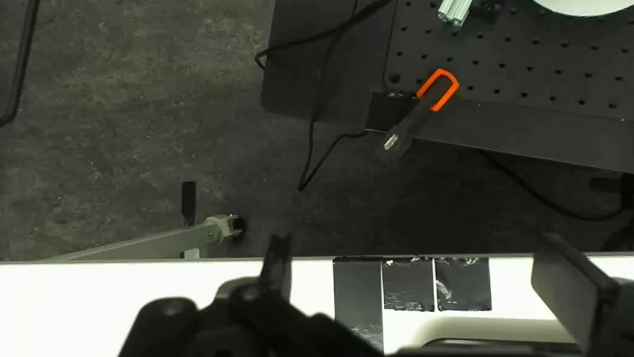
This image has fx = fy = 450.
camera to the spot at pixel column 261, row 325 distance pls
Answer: 0.10 metres
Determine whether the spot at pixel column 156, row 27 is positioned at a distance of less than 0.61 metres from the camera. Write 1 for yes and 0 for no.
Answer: 0
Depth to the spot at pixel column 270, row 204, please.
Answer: 1.37 metres
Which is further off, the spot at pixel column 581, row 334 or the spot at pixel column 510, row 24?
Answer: the spot at pixel column 510, row 24
